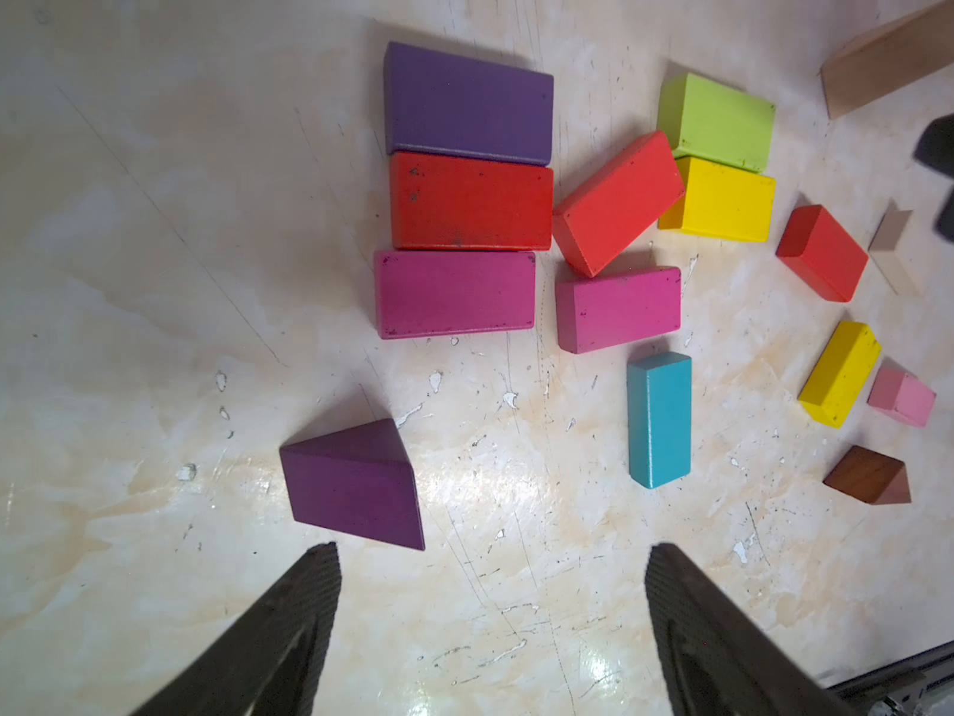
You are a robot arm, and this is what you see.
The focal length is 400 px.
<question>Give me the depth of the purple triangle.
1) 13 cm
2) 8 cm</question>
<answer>1</answer>
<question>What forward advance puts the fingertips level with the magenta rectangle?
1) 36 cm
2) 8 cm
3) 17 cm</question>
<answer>2</answer>
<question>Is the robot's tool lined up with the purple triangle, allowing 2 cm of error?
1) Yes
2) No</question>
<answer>2</answer>
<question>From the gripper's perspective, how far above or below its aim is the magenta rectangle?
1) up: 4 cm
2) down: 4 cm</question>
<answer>1</answer>
